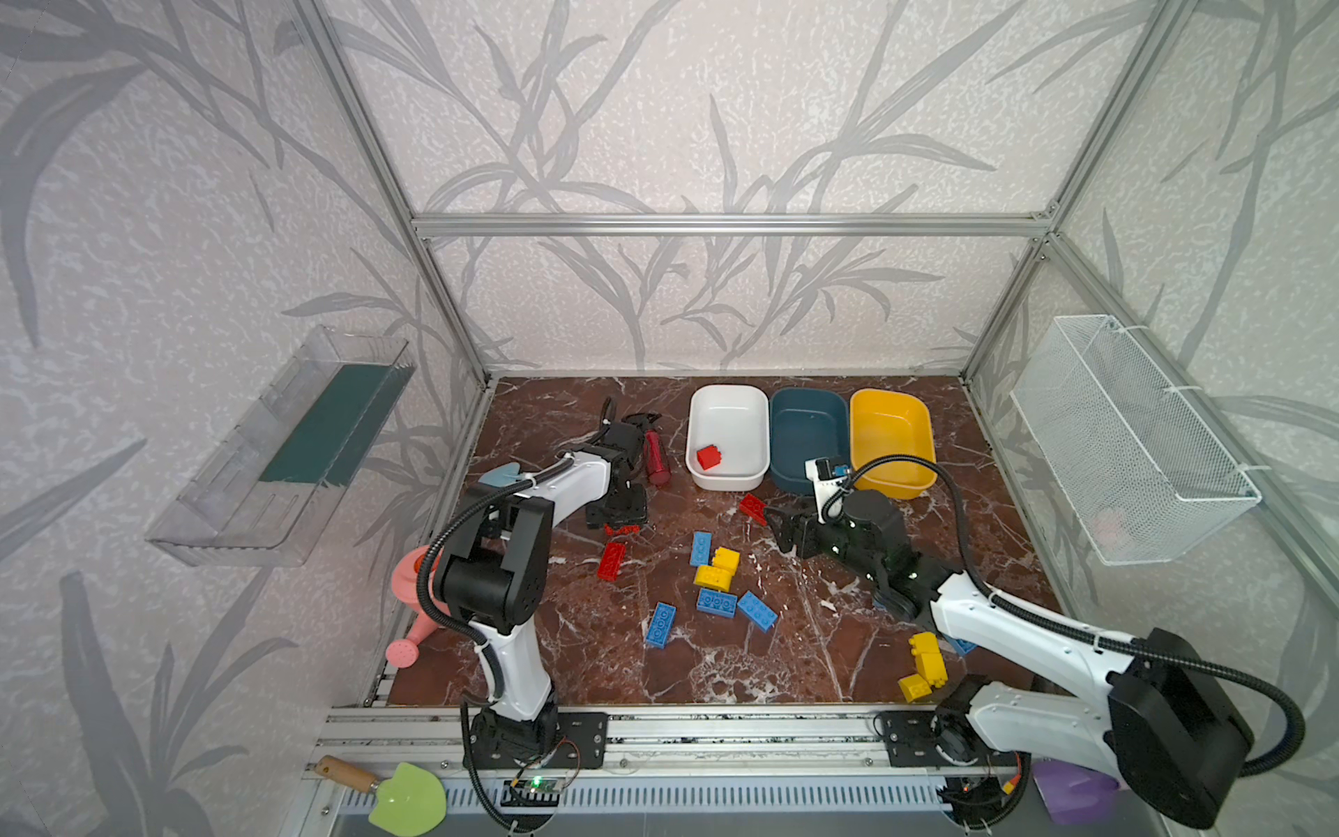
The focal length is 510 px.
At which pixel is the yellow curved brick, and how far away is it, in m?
(718, 578), 0.895 m
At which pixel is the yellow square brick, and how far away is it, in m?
(723, 556), 0.907 m
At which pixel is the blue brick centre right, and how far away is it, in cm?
(763, 616), 85.6 cm
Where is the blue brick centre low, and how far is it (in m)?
(720, 602), 0.863 m
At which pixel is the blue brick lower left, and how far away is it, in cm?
(659, 632), 83.2 cm
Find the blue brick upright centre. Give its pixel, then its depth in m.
(702, 542), 0.956 m
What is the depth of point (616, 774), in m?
0.730
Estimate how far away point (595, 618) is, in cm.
86.9
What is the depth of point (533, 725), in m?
0.636
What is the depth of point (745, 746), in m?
0.758
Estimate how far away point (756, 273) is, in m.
1.069
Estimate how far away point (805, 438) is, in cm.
110.5
